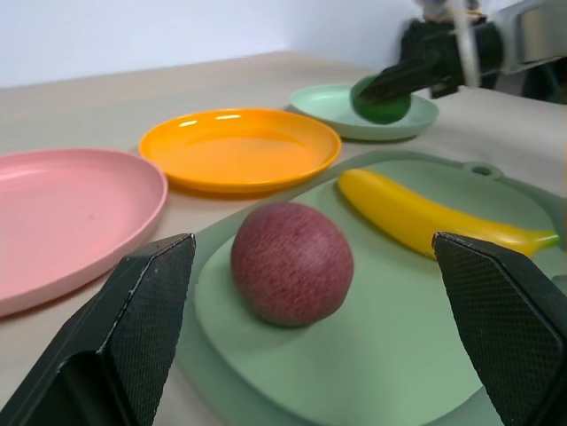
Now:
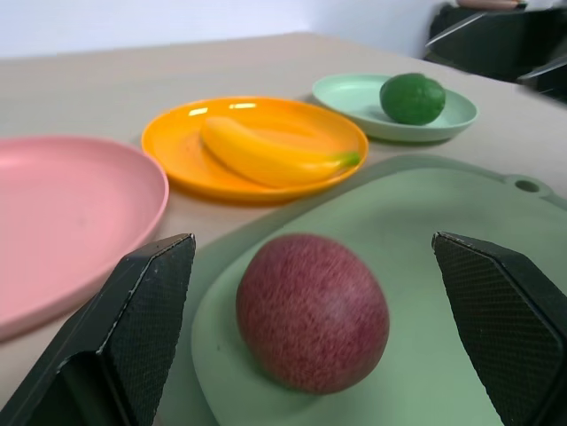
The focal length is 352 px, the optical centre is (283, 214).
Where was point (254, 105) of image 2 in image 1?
[239, 115]
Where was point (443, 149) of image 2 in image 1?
[409, 144]
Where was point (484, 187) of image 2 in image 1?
[444, 173]
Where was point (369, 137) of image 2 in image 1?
[343, 137]
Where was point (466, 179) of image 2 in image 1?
[429, 168]
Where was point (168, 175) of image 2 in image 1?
[166, 174]
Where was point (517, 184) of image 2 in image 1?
[473, 169]
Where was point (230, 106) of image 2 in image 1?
[217, 118]
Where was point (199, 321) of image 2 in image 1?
[201, 285]
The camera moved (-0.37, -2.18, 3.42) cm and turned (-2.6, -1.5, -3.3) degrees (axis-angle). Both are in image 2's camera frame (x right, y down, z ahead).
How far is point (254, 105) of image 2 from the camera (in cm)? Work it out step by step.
Same point in image 1: (239, 115)
Lens distortion: small
Without the rotation = (239, 115) rotated by (2.6, 1.5, 3.3) degrees = (254, 96)
Parallax in y = 96 − 105 = -9 px, too small to triangulate
Estimated depth ≈ 38.3 cm
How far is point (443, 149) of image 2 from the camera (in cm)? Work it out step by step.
Same point in image 1: (409, 144)
Lens distortion: small
Without the rotation = (409, 144) rotated by (2.6, 1.5, 3.3) degrees = (425, 134)
Parallax in x = 425 − 443 = -18 px
Pixels from centre = 425 − 283 = 142 px
Depth = (focal length × move right − pixels from centre × move ahead) / parallax = (352 × (-0.37) − 142 × 3.42) / (-18) = (-130.24 − 485.64) / (-18) = -615.88 / (-18) = 34.2 cm
